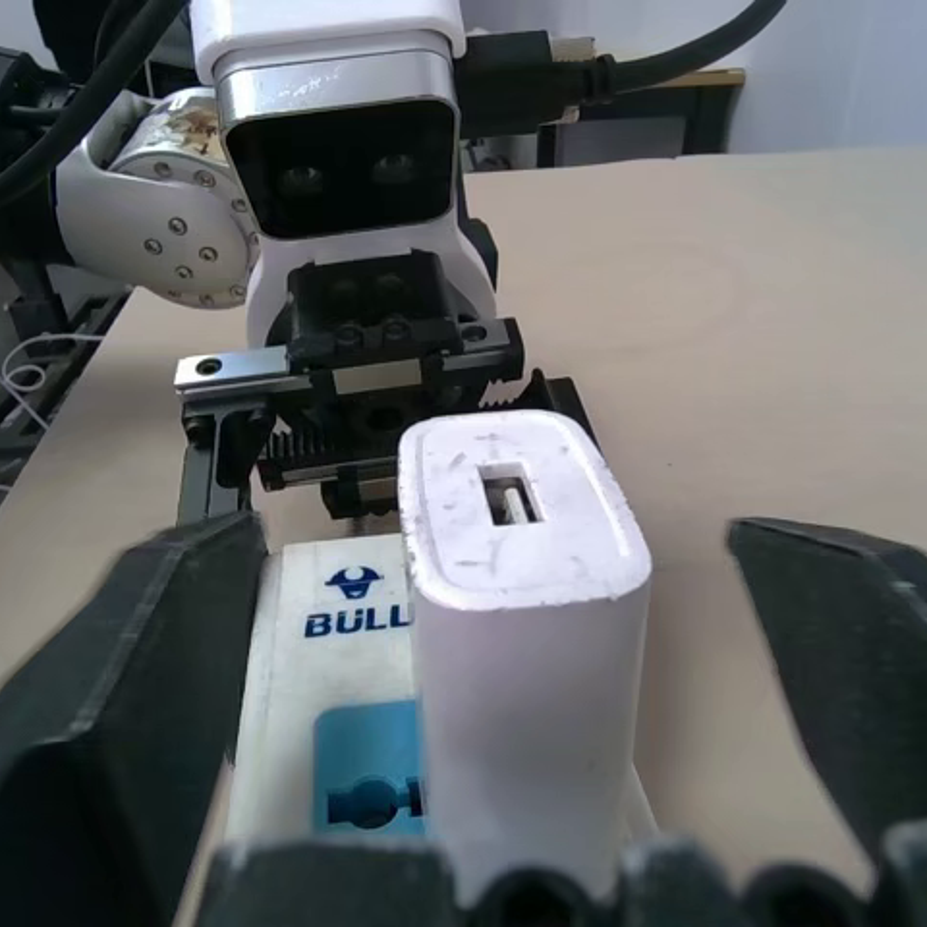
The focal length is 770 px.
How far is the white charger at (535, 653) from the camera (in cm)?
8.0
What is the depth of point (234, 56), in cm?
13.3
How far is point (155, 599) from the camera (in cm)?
6.9
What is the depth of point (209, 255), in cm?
24.8
